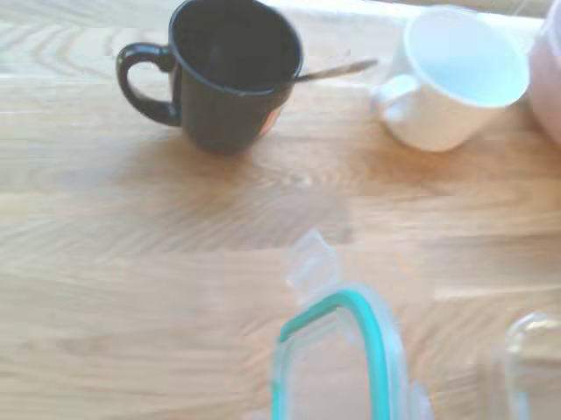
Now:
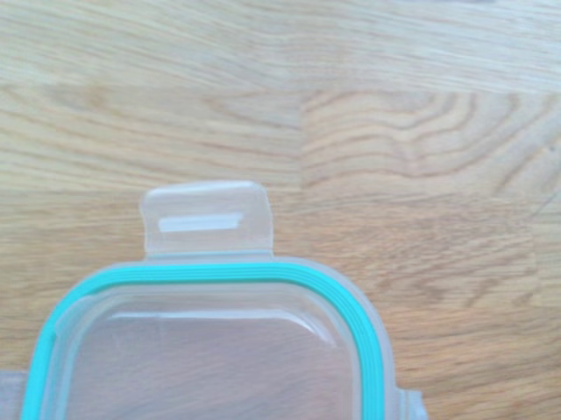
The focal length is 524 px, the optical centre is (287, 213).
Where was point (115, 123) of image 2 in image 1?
[105, 370]
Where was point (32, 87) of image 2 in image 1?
[42, 350]
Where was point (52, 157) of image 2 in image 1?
[61, 404]
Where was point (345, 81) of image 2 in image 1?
[264, 314]
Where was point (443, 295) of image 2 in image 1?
out of view
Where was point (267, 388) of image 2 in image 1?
out of view
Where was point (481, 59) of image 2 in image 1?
[351, 287]
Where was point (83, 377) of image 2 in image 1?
out of view
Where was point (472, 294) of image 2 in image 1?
out of view
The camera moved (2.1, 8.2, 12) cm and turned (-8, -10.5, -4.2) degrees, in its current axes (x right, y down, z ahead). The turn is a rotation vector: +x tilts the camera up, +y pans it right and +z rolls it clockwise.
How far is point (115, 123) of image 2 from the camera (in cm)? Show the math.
In image 1: (105, 370)
Lens distortion: small
Without the rotation = (105, 370) rotated by (8, 10.5, 4.2) degrees = (203, 278)
Parallax in y = 278 - 123 = 155 px
Pixels from centre = 278 - 213 = 65 px
Depth = (focal length × move down - pixels from centre × move ahead) / parallax = (524 × 8.2 - 65 × 12) / 155 = (4296.8 - 780) / 155 = 3516.8 / 155 = 22.7 cm
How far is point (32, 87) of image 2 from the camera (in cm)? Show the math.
In image 1: (42, 350)
Lens distortion: small
Without the rotation = (42, 350) rotated by (8, 10.5, 4.2) degrees = (149, 255)
Parallax in y = 255 - 87 = 168 px
Pixels from centre = 255 - 213 = 42 px
Depth = (focal length × move down - pixels from centre × move ahead) / parallax = (524 × 8.2 - 42 × 12) / 168 = (4296.8 - 504) / 168 = 3792.8 / 168 = 22.6 cm
